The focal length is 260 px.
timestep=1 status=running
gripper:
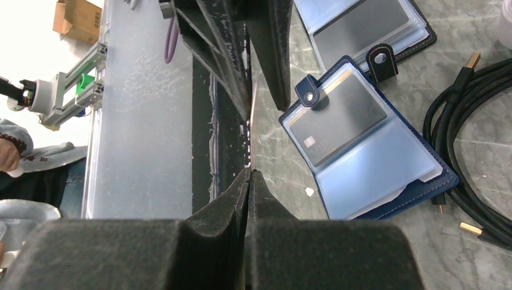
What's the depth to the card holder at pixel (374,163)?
22.7 cm
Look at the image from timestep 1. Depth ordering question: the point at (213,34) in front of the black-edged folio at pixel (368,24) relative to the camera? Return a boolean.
true
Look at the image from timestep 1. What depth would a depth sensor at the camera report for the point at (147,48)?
57.4 cm
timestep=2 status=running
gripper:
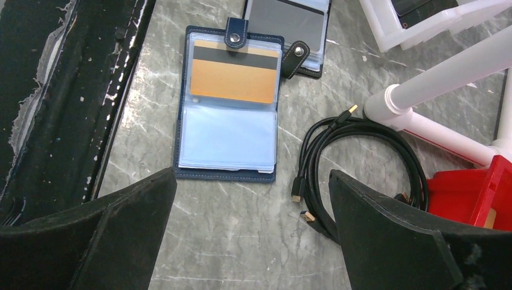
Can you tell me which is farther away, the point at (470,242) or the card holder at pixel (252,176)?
the card holder at pixel (252,176)
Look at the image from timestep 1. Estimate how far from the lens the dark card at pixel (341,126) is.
25.6 cm
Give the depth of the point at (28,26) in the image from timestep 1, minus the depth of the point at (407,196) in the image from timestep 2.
180.4 cm
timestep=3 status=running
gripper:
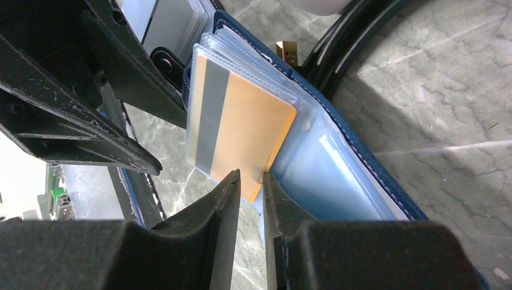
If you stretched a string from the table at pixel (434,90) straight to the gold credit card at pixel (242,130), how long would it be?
8.7 cm
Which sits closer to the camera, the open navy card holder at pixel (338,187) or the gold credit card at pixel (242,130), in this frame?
the open navy card holder
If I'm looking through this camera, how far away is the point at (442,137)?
10.4 cm
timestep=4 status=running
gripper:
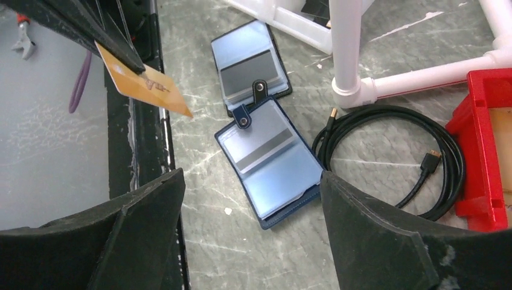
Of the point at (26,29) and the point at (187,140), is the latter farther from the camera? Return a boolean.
false
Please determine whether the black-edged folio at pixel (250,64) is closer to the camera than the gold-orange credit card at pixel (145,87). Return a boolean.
false
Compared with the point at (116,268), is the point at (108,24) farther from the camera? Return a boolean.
true
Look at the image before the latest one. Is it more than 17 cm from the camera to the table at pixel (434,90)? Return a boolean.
false
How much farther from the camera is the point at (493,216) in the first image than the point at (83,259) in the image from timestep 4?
11.4 cm
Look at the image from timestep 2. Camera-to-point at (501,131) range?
34.1 cm
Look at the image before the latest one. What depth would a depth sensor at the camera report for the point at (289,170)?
13.1 cm
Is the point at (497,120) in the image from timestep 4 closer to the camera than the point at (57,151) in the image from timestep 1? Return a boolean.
true
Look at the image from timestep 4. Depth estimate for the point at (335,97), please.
33.1 cm
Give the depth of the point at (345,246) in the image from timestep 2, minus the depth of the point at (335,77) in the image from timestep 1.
-14.4 cm
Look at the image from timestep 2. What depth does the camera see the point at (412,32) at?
28.4 cm
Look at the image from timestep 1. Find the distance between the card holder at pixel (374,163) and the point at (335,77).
9.6 cm
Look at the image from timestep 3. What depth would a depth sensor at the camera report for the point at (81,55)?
17.0 cm
